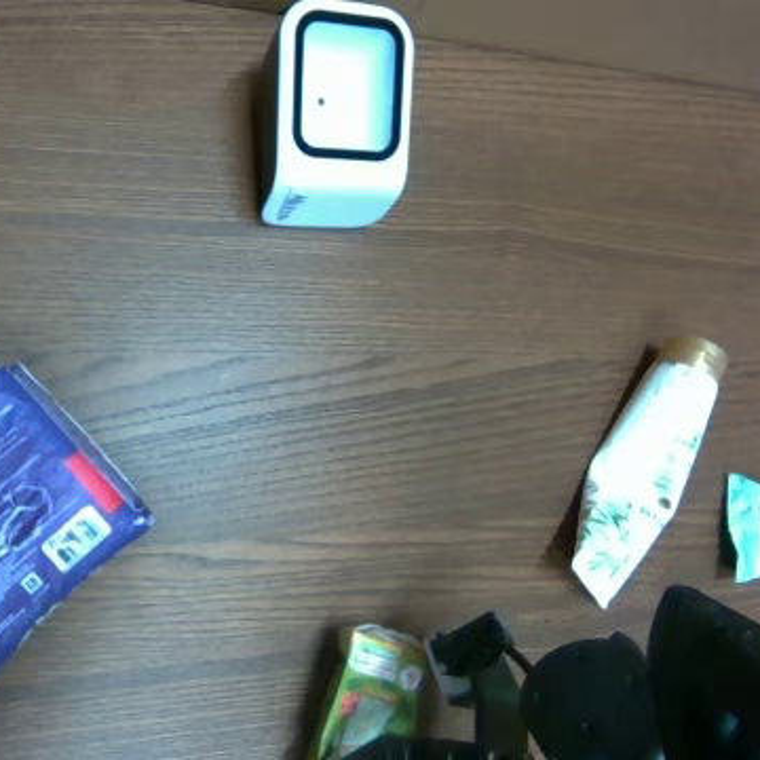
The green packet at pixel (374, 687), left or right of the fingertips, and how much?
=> Right: 0.061 m
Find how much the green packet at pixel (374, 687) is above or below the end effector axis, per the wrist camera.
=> Down: 0.291 m
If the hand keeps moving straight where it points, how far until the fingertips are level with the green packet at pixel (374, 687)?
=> 0.232 m
